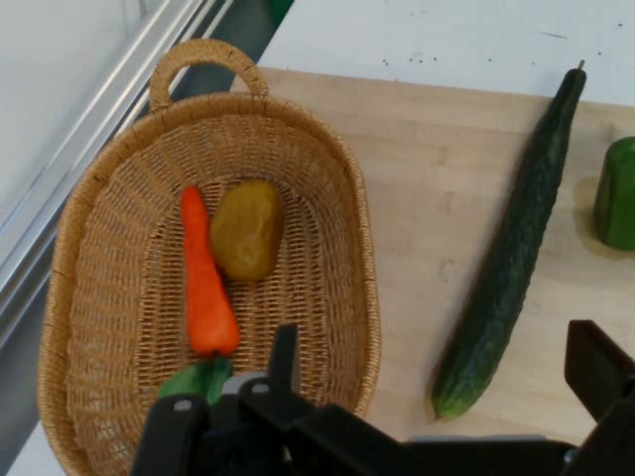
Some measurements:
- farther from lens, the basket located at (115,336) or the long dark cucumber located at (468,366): basket
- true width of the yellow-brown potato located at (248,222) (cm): 6.2
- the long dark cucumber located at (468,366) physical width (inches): 1.4
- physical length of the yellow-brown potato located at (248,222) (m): 0.088
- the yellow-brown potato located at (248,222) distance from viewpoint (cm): 50.7
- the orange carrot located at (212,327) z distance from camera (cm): 48.7
